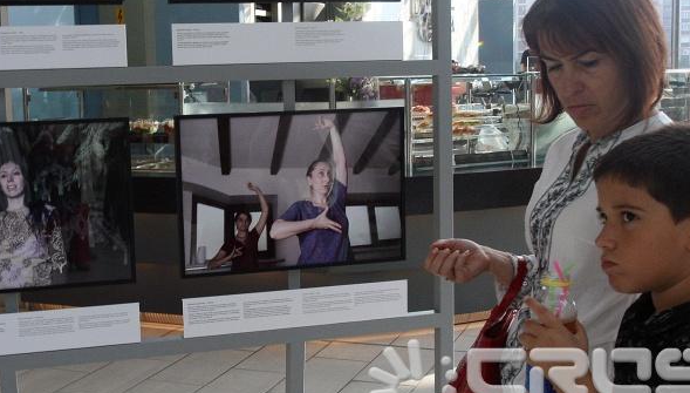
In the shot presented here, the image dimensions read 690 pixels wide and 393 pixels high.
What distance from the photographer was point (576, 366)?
127 centimetres

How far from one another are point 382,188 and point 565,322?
91 centimetres

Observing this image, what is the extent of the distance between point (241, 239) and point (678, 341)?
1.10 m

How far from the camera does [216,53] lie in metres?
1.97

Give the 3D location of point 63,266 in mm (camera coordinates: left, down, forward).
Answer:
(627, 157, 2031)

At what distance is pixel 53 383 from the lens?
4.72 metres

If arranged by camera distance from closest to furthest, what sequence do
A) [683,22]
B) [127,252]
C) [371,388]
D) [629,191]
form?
[629,191]
[127,252]
[371,388]
[683,22]

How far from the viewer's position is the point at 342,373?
4663mm

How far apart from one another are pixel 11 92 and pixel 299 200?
14.7ft

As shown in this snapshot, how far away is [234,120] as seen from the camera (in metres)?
2.07

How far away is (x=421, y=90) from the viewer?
5.15 m

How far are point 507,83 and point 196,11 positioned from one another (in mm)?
3680

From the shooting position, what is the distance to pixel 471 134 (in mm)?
5563

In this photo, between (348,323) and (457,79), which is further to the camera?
(457,79)

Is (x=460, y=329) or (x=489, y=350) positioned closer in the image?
(x=489, y=350)

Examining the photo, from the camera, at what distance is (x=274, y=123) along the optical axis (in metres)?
2.09

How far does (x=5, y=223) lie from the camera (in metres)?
1.98

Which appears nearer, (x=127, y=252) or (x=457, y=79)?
(x=127, y=252)

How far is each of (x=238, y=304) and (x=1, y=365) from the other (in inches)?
20.4

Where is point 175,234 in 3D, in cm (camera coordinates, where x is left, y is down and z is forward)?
(102, 22, 545)

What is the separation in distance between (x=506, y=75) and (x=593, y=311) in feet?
13.3

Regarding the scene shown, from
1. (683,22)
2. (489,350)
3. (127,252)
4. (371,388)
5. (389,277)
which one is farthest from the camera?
(683,22)

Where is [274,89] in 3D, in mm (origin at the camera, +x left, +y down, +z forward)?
(502, -761, 6497)
